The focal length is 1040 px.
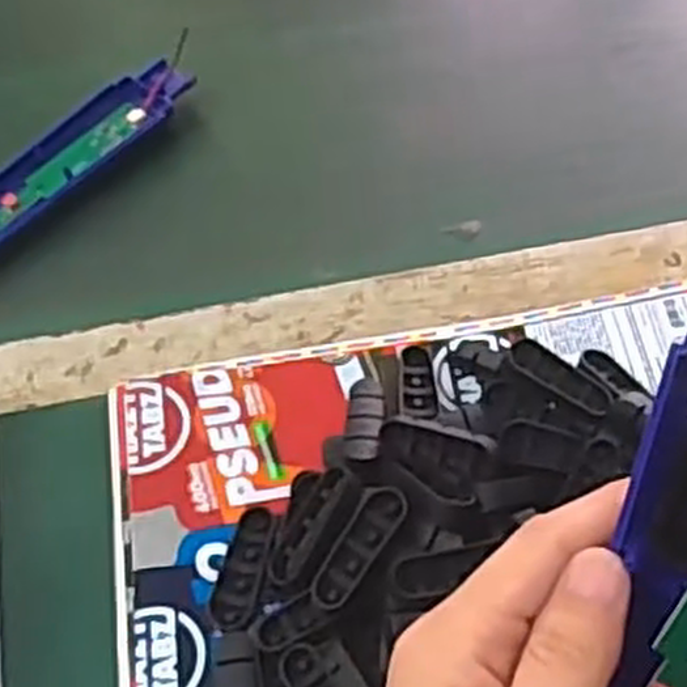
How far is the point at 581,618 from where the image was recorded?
0.835ft

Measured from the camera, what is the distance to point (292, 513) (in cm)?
41.6

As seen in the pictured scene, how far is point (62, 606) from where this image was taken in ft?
1.422

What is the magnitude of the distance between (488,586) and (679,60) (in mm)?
413

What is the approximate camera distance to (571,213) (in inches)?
20.66

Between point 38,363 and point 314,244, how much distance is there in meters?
0.146

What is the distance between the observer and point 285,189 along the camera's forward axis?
0.570 m

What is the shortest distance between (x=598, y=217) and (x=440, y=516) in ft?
0.675

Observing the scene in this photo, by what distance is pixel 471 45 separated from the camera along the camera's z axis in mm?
597

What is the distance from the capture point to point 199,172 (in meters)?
0.572

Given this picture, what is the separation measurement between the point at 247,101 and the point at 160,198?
7.6 centimetres

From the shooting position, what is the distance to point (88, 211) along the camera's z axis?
557mm

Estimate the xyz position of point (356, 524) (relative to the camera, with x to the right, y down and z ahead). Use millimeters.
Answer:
(6, 67, 394)

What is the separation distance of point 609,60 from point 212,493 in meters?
0.337

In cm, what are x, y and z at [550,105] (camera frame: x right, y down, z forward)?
(11.6, -13.4, 56.9)

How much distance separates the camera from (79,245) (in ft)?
1.817

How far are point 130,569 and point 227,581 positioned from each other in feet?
0.132

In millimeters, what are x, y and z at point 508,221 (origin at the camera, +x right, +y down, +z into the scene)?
(85, -63, 528)
